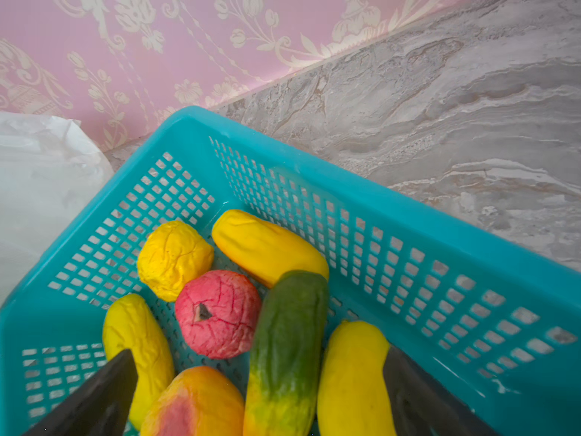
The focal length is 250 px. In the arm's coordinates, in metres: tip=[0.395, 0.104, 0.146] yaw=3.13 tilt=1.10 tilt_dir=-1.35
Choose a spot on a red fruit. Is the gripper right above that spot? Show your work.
Red fruit: pixel (219, 301)
Where the gripper would land: (301, 376)
Error right in the image ~ -0.066 m
Error up in the image ~ 0.050 m
Image right, in the arm's axes = (cos(yaw), sin(yaw)) = (cos(3.13), sin(3.13)) = (-1.000, 0.012)
Image up, in the arm's axes = (-sin(yaw), cos(yaw)) = (-0.012, -1.000)
Move = error right * image right + error up * image up = -0.066 * (-1.000, 0.012) + 0.050 * (-0.012, -1.000) = (0.065, -0.051) m
New position = tip + move = (0.395, 0.104) + (0.065, -0.051) = (0.460, 0.053) m
Length of the move = sqrt(0.065**2 + (-0.051)**2) = 0.083 m
Lined up (within 0.02 m)? 0.083 >= 0.02, so no
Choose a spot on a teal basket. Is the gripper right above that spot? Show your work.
Teal basket: pixel (500, 321)
Where the gripper would land: (301, 376)
Error right in the image ~ 0.099 m
Error up in the image ~ 0.020 m
Image right, in the arm's axes = (cos(yaw), sin(yaw)) = (cos(3.13), sin(3.13)) = (-1.000, 0.012)
Image up, in the arm's axes = (-sin(yaw), cos(yaw)) = (-0.012, -1.000)
Move = error right * image right + error up * image up = 0.099 * (-1.000, 0.012) + 0.020 * (-0.012, -1.000) = (-0.099, -0.019) m
New position = tip + move = (0.395, 0.104) + (-0.099, -0.019) = (0.296, 0.085) m
Length of the move = sqrt((-0.099)**2 + (-0.019)**2) = 0.101 m
Lined up (within 0.02 m)? 0.101 >= 0.02, so no
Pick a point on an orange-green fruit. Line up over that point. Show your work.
Orange-green fruit: pixel (264, 248)
Where the gripper would land: (301, 376)
Error right in the image ~ -0.031 m
Error up in the image ~ 0.093 m
Image right, in the arm's axes = (cos(yaw), sin(yaw)) = (cos(3.13), sin(3.13)) = (-1.000, 0.012)
Image up, in the arm's axes = (-sin(yaw), cos(yaw)) = (-0.012, -1.000)
Move = error right * image right + error up * image up = -0.031 * (-1.000, 0.012) + 0.093 * (-0.012, -1.000) = (0.030, -0.093) m
New position = tip + move = (0.395, 0.104) + (0.030, -0.093) = (0.425, 0.011) m
Length of the move = sqrt(0.030**2 + (-0.093)**2) = 0.098 m
Lined up before the move (within 0.02 m)? 0.098 >= 0.02, so no
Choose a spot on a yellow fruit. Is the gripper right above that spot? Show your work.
Yellow fruit: pixel (177, 254)
Where the gripper would land: (301, 376)
Error right in the image ~ -0.116 m
Error up in the image ~ 0.098 m
Image right, in the arm's axes = (cos(yaw), sin(yaw)) = (cos(3.13), sin(3.13)) = (-1.000, 0.012)
Image up, in the arm's axes = (-sin(yaw), cos(yaw)) = (-0.012, -1.000)
Move = error right * image right + error up * image up = -0.116 * (-1.000, 0.012) + 0.098 * (-0.012, -1.000) = (0.115, -0.099) m
New position = tip + move = (0.395, 0.104) + (0.115, -0.099) = (0.510, 0.005) m
Length of the move = sqrt(0.115**2 + (-0.099)**2) = 0.152 m
Lined up (within 0.02 m)? 0.152 >= 0.02, so no
